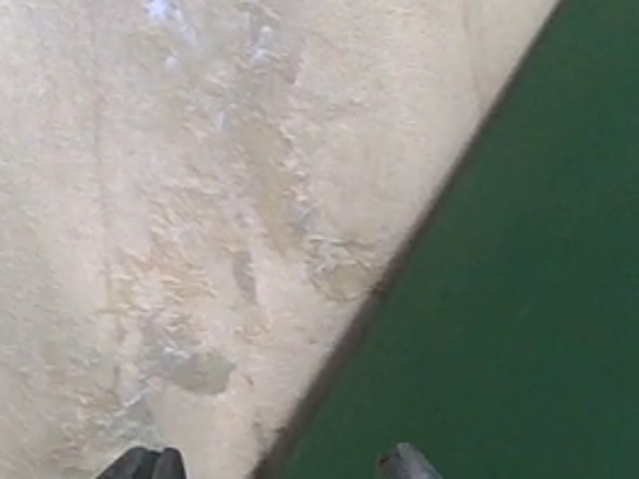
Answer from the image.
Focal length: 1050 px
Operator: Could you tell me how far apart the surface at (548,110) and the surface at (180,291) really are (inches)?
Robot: Close to 3.8 inches.
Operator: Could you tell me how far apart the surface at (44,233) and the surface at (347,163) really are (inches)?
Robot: Close to 2.8 inches.
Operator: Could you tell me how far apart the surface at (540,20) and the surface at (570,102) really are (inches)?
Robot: Close to 1.2 inches.
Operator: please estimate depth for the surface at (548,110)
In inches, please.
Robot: The depth is 9.6 inches.
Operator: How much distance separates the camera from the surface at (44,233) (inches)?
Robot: Approximately 7.7 inches.
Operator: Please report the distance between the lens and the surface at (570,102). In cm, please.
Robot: Depth: 24.1 centimeters.
